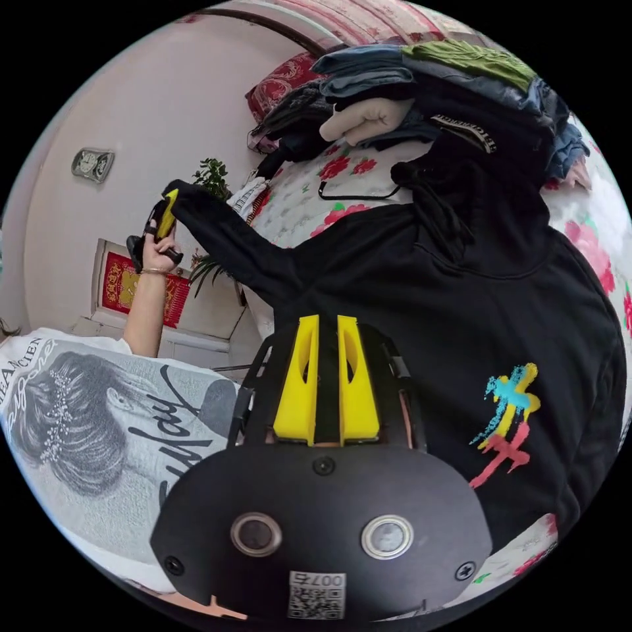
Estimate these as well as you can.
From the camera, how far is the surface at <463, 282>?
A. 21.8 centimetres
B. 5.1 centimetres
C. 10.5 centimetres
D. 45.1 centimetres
A.
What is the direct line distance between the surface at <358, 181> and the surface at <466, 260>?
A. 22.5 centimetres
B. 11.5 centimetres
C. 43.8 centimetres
C.
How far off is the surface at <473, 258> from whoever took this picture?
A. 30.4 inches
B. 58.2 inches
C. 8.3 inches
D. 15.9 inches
C.
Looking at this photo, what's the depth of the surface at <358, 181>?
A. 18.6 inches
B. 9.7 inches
A.
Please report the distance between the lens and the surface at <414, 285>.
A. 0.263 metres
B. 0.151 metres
A.
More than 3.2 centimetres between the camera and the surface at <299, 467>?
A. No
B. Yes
B.
